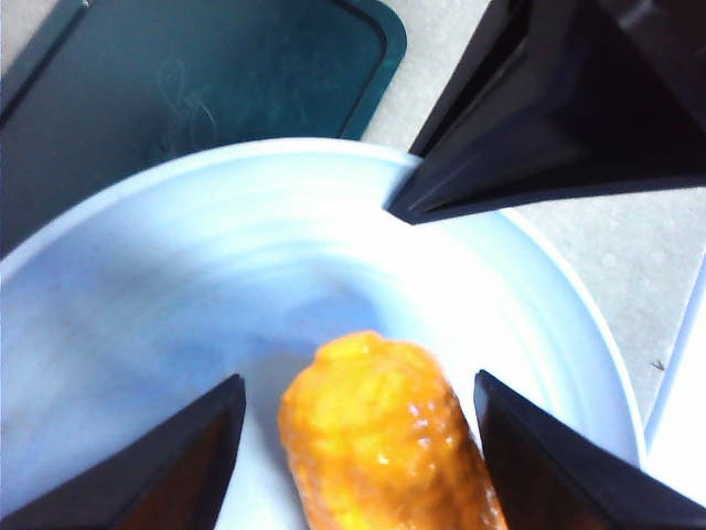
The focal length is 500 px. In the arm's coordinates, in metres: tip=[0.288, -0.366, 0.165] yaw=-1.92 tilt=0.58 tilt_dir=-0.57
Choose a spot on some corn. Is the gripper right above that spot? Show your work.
Corn: at (381, 453)
Spot straight below the gripper: (365, 386)
Gap right in the image ≈ 0.001 m
Gap up in the image ≈ -0.014 m
Image right, in the arm's axes = (cos(yaw), sin(yaw)) = (cos(-1.92), sin(-1.92)) = (-0.342, -0.940)
Image up, in the arm's axes = (-sin(yaw), cos(yaw)) = (0.940, -0.342)
Move = gap right × image right + gap up × image up = 0.001 × (-0.342, -0.940) + (-0.014) × (0.940, -0.342) = (-0.014, 0.004) m
New position = tip + move = (0.288, -0.366) + (-0.014, 0.004) = (0.274, -0.362) m
Length of the move = √((-0.014)² + 0.004²) = 0.015 m
Lined up (within 0.02 m)? 0.015 < 0.02, so yes
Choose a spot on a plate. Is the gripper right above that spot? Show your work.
Plate: at (167, 320)
Spot straight below the gripper: (365, 386)
Gap right in the image ≈ -0.056 m
Gap up in the image ≈ 0.018 m
Image right, in the arm's axes = (cos(yaw), sin(yaw)) = (cos(-1.92), sin(-1.92)) = (-0.342, -0.940)
Image up, in the arm's axes = (-sin(yaw), cos(yaw)) = (0.940, -0.342)
Move = gap right × image right + gap up × image up = -0.056 × (-0.342, -0.940) + 0.018 × (0.940, -0.342) = (0.036, 0.046) m
New position = tip + move = (0.288, -0.366) + (0.036, 0.046) = (0.324, -0.320) m
Length of the move = √(0.036² + 0.046²) = 0.058 m
Lined up (within 0.02 m)? 0.058 ≥ 0.02, so no
